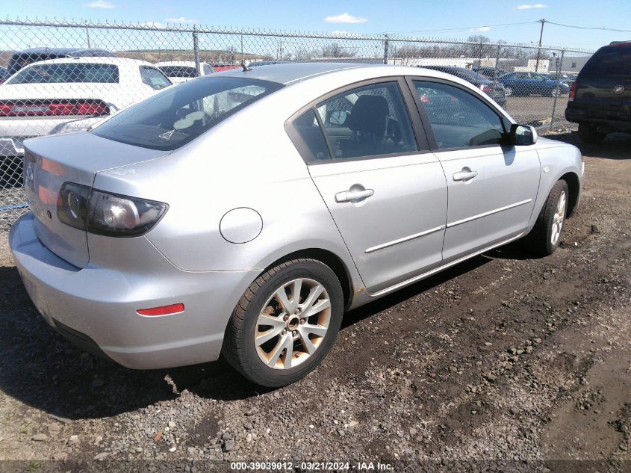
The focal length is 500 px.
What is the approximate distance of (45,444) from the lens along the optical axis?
2.31 metres

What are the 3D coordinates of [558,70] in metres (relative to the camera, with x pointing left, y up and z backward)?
(-5.92, 4.04, -12.20)

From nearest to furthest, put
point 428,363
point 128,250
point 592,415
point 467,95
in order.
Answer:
1. point 128,250
2. point 592,415
3. point 428,363
4. point 467,95

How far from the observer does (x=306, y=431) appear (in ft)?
7.98

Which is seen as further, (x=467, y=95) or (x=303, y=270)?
(x=467, y=95)

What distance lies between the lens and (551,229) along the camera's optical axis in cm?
445

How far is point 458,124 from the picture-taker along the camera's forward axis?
373 centimetres

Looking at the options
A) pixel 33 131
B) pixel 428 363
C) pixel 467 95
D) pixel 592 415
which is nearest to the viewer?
pixel 592 415

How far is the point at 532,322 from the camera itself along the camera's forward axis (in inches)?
136

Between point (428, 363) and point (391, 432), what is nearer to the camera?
point (391, 432)

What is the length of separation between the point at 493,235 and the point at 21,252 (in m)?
3.15

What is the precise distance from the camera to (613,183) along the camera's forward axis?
294 inches

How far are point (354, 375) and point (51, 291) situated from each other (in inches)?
64.3

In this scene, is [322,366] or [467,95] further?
[467,95]

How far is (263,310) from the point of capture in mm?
2529

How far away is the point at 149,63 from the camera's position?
7844mm

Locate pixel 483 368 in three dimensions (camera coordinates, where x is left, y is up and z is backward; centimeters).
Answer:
(-98, -77, -293)

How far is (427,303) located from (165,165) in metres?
2.26

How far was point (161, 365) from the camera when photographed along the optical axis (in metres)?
2.32

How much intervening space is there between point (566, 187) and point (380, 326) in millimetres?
2434

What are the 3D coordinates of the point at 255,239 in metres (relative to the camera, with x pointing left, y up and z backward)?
(0.28, -0.01, -2.32)

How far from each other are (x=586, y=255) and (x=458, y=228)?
6.46 ft

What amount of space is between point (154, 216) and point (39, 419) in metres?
1.25
